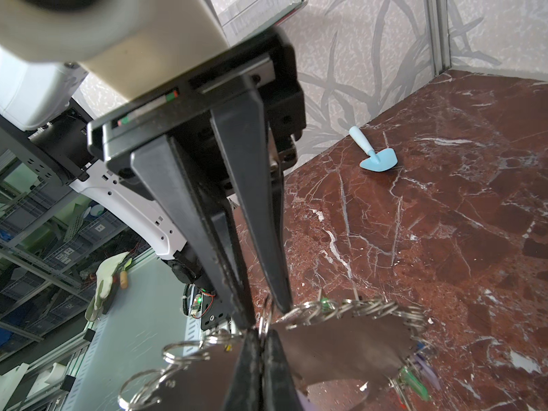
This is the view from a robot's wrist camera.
Can you tell me whether the spot at (328, 279) or the spot at (79, 185) is closer to the camera? Answer: The spot at (79, 185).
Let me know whether the spot at (104, 296) is farther from the camera than 1000 millimeters. Answer: No.
Roughly how far is the spot at (104, 296) from the spot at (324, 83) in the actual scene? Answer: 899 millimeters.
